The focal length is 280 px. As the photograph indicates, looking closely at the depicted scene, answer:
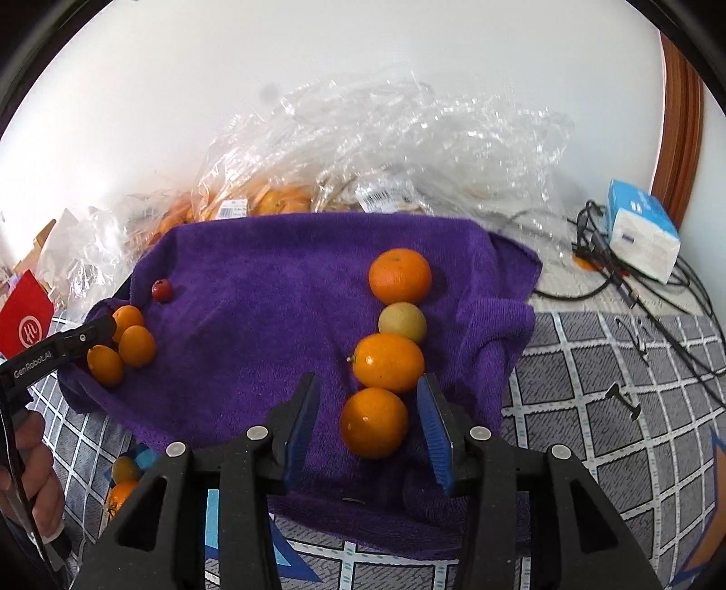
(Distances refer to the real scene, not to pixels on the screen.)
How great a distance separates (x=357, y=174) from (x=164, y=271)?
230 mm

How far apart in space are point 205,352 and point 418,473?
15.9cm

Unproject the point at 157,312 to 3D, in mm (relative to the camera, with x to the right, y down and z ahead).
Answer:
(-202, 3, 211)

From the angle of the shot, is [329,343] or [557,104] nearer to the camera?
[329,343]

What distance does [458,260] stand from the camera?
0.637 feet

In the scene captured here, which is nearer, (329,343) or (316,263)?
(329,343)

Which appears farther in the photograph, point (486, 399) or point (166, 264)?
point (166, 264)

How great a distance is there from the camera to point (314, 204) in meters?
0.267

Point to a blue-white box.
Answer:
(642, 229)

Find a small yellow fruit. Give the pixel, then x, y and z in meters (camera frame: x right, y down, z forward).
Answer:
(403, 321), at (0.018, 0.007, 0.149)

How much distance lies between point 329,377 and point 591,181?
430 millimetres

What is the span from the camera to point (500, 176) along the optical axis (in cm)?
24.7

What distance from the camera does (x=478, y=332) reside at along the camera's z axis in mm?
125

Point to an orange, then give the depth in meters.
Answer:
[399,275], 0.170 meters

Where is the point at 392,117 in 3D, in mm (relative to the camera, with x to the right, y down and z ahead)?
(25, -208, 252)

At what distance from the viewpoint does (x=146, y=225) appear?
0.888 ft

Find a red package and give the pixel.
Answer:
(25, 320)

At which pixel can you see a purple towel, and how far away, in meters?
(272, 282), 0.219 meters

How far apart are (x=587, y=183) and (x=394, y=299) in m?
0.367

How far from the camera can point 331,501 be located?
0.087m

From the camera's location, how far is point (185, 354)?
0.571ft

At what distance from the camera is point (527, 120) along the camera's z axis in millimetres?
182
